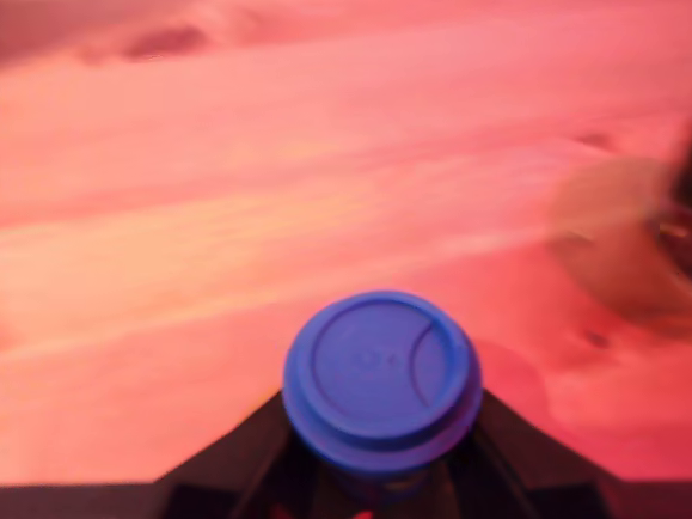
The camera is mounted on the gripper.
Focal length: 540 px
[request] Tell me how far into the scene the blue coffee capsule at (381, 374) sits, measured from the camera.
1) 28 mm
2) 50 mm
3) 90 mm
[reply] 3)
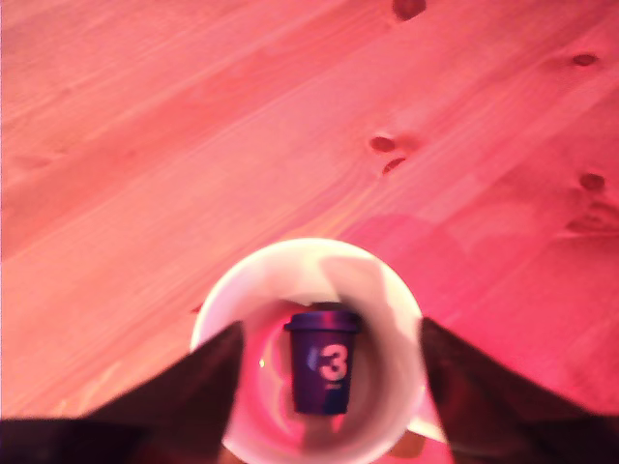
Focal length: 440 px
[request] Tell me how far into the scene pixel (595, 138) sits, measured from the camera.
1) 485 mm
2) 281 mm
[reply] 2)
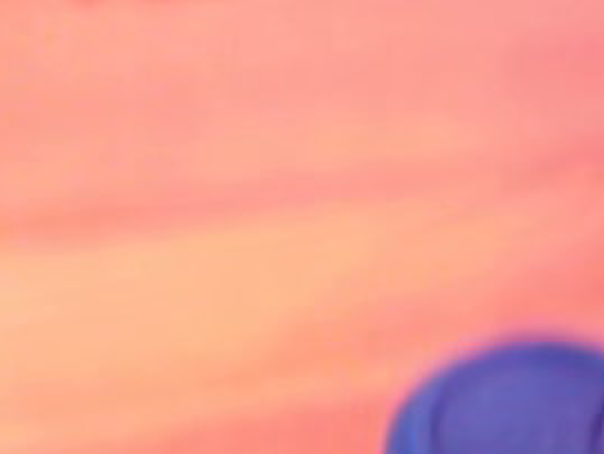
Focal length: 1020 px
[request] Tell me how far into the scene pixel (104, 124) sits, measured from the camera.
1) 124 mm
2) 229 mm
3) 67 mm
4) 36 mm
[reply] 2)
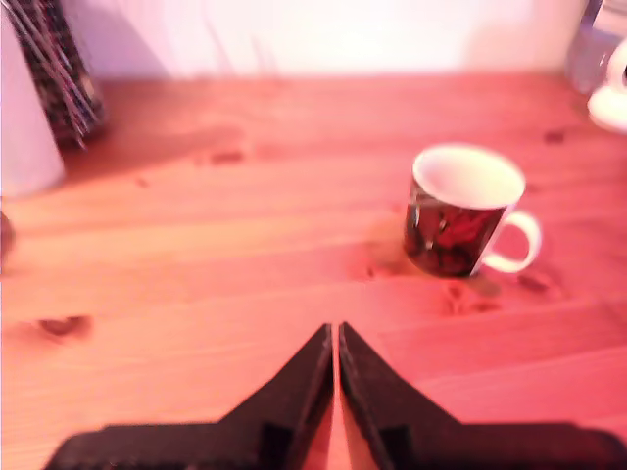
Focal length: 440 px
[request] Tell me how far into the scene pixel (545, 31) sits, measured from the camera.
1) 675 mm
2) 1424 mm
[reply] 1)
